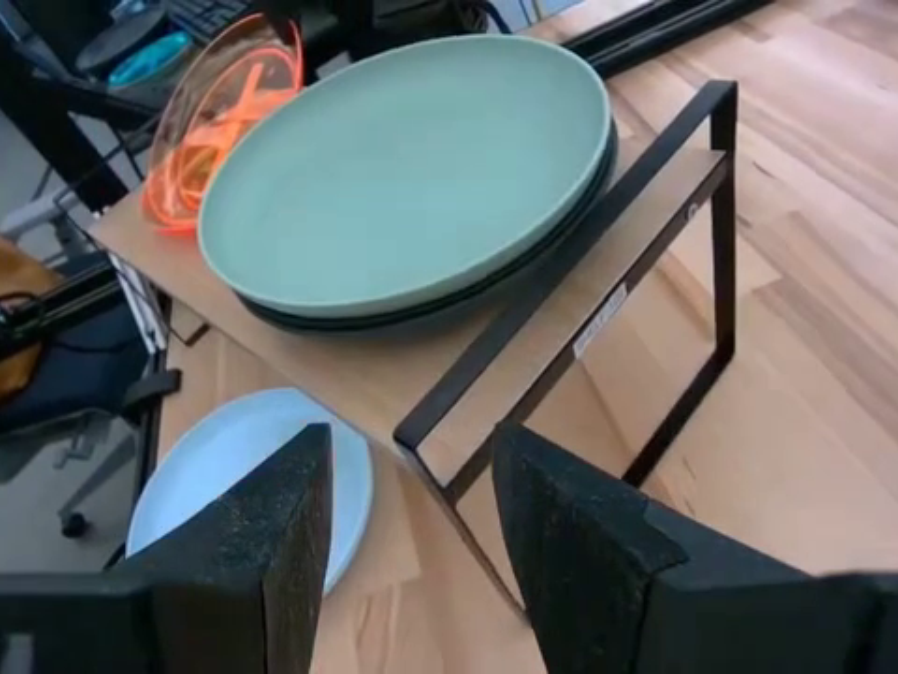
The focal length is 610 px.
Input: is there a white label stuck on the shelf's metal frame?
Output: yes, there's one
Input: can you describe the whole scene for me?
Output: a small wooden shelf with a black metal frame stands on a wood-grain surface, holding a stack of plates with a mint green one on top and a clear and bright orange item behind it. a light blue plate sits lower down on the left, and dark gripper fingers reach in from the bottom. the background has some office clutter, including part of a keyboard and a wheeled chair base.
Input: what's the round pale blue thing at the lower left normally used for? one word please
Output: eating
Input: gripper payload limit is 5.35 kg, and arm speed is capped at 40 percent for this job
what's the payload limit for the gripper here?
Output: 5.35 kg
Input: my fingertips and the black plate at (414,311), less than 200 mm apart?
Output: yep
